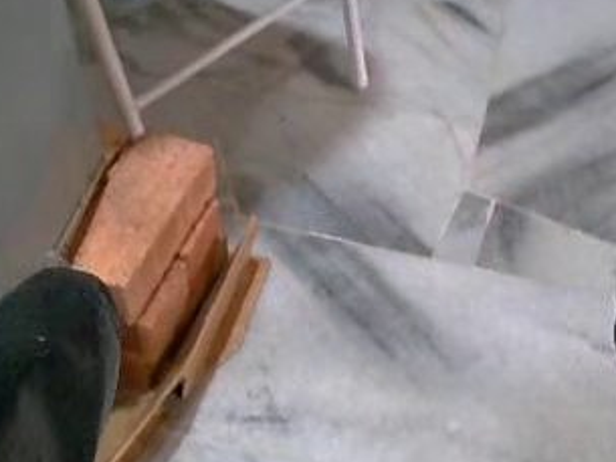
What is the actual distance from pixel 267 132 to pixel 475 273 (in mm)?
365

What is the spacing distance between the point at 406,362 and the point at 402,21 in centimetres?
66.4

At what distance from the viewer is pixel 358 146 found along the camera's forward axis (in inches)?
45.99

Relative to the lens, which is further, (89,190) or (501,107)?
(501,107)

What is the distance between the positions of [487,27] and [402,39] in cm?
14.9

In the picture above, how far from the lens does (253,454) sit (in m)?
0.859

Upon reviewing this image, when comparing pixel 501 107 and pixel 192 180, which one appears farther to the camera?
pixel 501 107

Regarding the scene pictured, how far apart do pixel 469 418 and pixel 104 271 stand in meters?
0.423

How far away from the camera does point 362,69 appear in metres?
1.227

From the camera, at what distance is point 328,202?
109.2 centimetres

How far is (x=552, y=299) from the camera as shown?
100.0cm

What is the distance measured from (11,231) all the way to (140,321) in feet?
0.590

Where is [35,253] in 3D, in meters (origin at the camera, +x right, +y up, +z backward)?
(-0.233, -0.019, -0.703)

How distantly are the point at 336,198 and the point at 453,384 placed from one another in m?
0.308

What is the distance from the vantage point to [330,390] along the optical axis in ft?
2.988

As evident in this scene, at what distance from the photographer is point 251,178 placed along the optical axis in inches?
44.00

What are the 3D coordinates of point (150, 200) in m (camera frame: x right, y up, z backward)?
(-0.158, 0.030, -0.826)

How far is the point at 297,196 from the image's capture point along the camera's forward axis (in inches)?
43.24

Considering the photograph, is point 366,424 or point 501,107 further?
point 501,107

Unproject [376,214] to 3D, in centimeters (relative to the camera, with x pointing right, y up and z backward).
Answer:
(9.0, 2.1, -108.1)

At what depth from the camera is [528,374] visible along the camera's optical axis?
0.929 m
